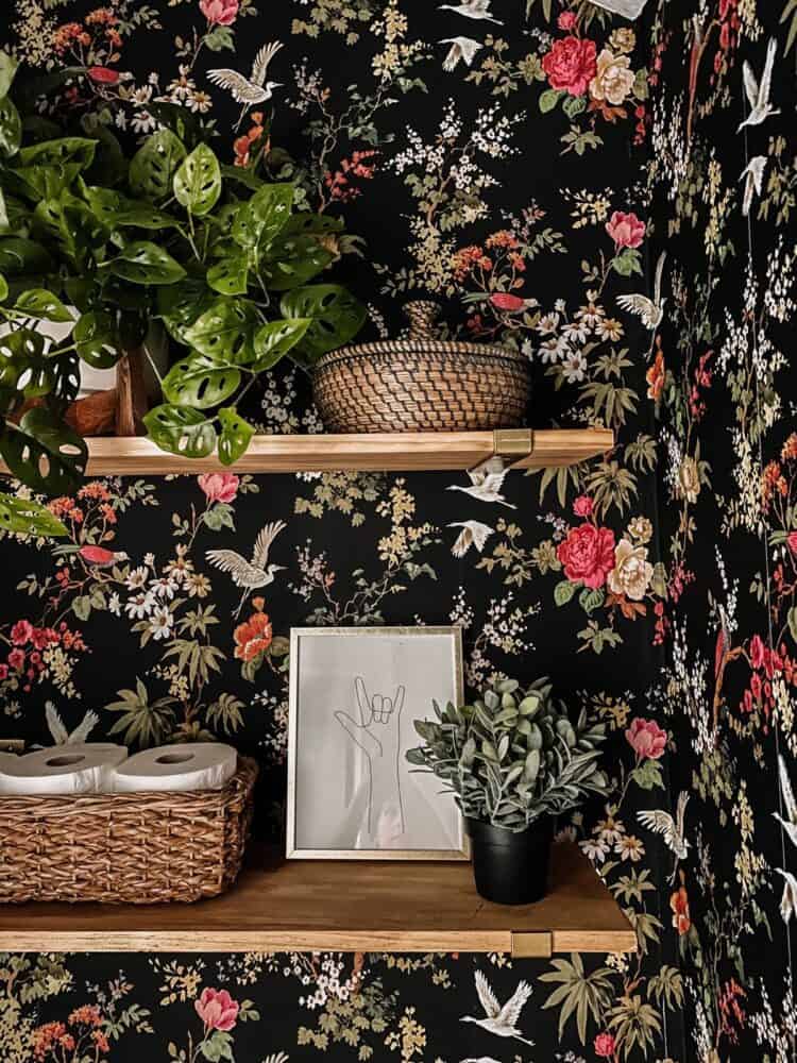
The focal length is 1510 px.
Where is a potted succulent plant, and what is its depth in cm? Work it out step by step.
Location: (511, 778)
Edge pixels: (507, 680), (518, 904)
Apparent size = sqrt((518 - 507)**2 + (904 - 680)**2) = 224 px
Actual size ~ 19.6 cm
Distance from the camera = focal length * actual size / apparent size = 1510 * 19.6 / 224 = 132.1 cm
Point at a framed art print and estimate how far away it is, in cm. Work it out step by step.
Location: (369, 744)
Edge pixels: (367, 857), (371, 627)
Apparent size = sqrt((371 - 367)**2 + (857 - 627)**2) = 230 px
Actual size ~ 22.4 cm
Distance from the camera = focal length * actual size / apparent size = 1510 * 22.4 / 230 = 147.1 cm
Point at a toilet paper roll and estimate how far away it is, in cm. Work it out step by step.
Location: (176, 768)
Edge pixels: (108, 777), (237, 760)
Apparent size = sqrt((237 - 108)**2 + (777 - 760)**2) = 130 px
Actual size ~ 11.7 cm
Distance from the camera = focal length * actual size / apparent size = 1510 * 11.7 / 130 = 135.9 cm
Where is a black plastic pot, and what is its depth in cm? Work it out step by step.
Location: (511, 861)
Edge pixels: (465, 820), (545, 893)
Apparent size = sqrt((545 - 465)**2 + (893 - 820)**2) = 108 px
Actual size ~ 9.5 cm
Distance from the camera = focal length * actual size / apparent size = 1510 * 9.5 / 108 = 132.8 cm
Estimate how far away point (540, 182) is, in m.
1.542
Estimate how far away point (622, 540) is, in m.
1.519
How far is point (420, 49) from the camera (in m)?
1.543
